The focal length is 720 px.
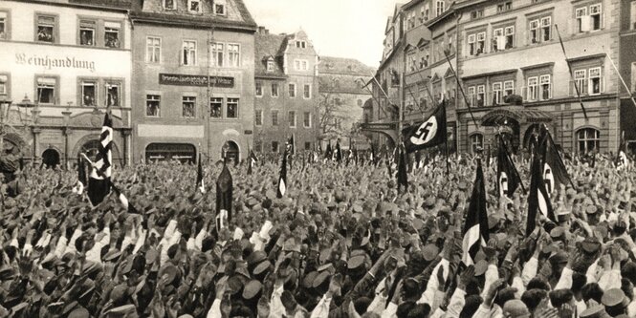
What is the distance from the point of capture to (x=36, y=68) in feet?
107

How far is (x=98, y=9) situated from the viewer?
3372cm

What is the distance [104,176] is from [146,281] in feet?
19.8

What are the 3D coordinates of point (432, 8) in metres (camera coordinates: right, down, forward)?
(6.73, -8.86, 42.31)

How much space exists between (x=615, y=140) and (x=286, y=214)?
2355cm

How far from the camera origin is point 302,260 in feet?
22.1

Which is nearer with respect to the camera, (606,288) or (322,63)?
(606,288)

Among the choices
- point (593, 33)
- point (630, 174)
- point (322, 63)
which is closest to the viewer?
point (630, 174)

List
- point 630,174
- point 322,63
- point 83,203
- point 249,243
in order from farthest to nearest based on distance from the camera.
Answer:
point 322,63 → point 630,174 → point 83,203 → point 249,243

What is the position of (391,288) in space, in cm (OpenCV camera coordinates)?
(51, 91, 504)

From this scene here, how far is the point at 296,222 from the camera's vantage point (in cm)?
766

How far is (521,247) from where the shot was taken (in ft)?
20.3

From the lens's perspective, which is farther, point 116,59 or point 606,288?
point 116,59

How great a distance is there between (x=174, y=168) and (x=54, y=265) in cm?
1438

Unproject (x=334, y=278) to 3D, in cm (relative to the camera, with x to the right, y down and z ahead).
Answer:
(11, 83, 503)

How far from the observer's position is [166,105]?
3575cm

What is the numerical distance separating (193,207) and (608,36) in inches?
979

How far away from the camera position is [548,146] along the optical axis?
1064 centimetres

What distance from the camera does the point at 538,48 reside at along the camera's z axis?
3281 centimetres

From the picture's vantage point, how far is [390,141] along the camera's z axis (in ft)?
155

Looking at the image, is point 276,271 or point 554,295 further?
point 276,271

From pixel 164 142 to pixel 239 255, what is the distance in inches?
1194

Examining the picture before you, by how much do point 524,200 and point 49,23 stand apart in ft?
89.9
